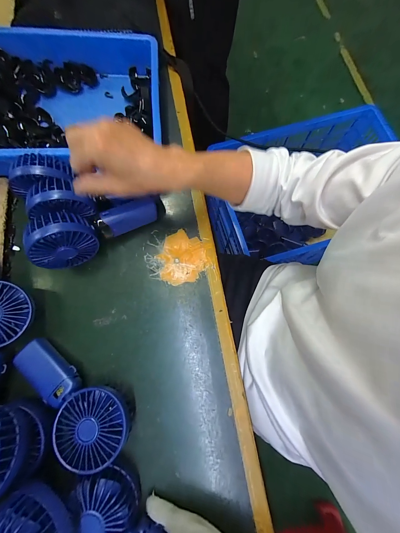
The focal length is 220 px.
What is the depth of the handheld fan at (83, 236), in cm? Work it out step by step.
Opposite edges: (23, 241), (157, 219)
Actual size ≈ 20.3 cm
Apparent size = √((157 - 23)² + (241 - 219)²) = 136 px
Depth = focal length · actual size / apparent size = 220 · 20.3 / 136 = 32.8 cm
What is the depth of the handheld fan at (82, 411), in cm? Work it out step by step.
Opposite edges: (37, 338), (99, 471)
Actual size ≈ 18.9 cm
Apparent size = √((99 - 37)² + (471 - 338)²) = 147 px
Depth = focal length · actual size / apparent size = 220 · 18.9 / 147 = 28.3 cm
